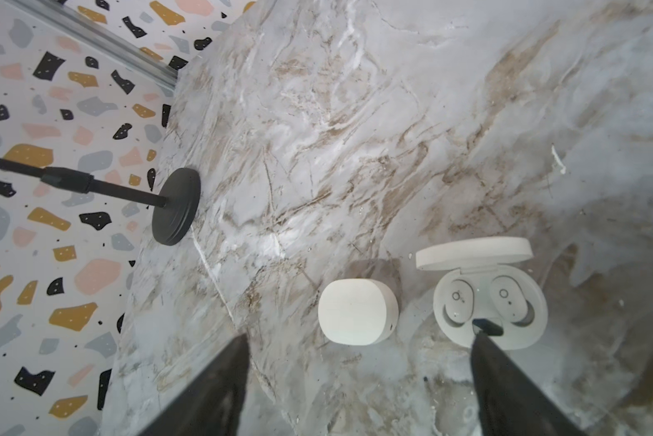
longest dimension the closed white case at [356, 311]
roughly 61mm
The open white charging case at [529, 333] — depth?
roughly 144mm
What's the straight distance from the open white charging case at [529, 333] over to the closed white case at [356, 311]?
roughly 103mm
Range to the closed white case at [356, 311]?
roughly 194mm
